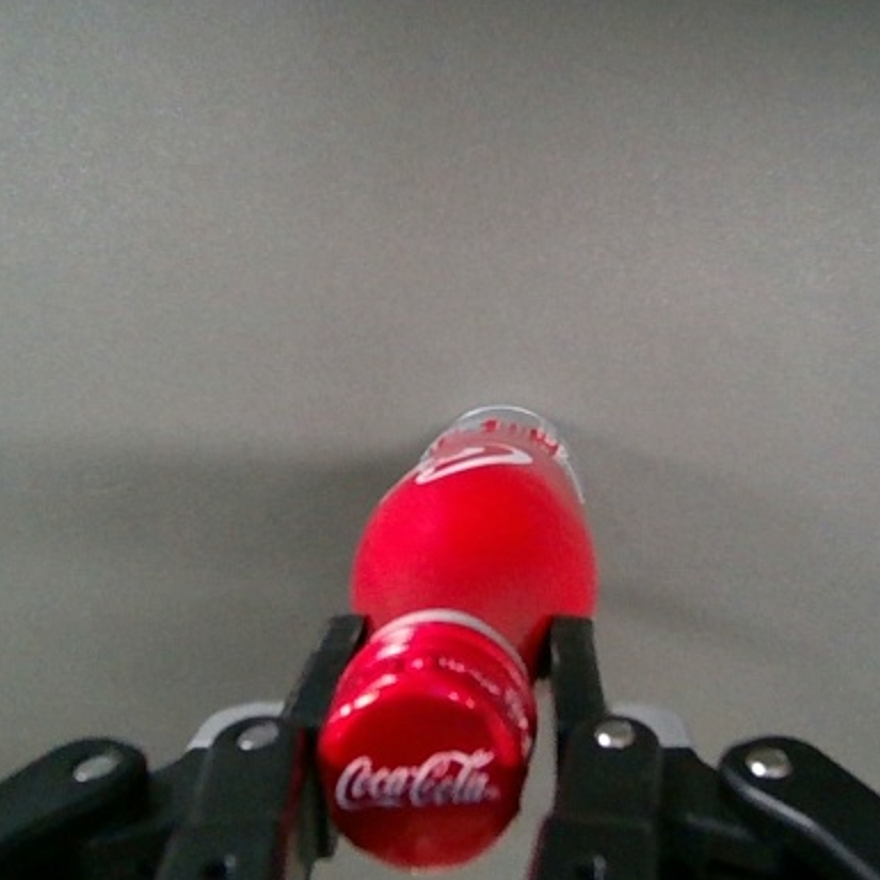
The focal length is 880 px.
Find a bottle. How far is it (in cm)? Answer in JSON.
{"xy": [474, 554], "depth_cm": 15.9}
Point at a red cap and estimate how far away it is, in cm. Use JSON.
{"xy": [428, 737], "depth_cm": 11.1}
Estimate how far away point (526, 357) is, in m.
0.283
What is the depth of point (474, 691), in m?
0.113
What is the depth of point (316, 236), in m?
0.284
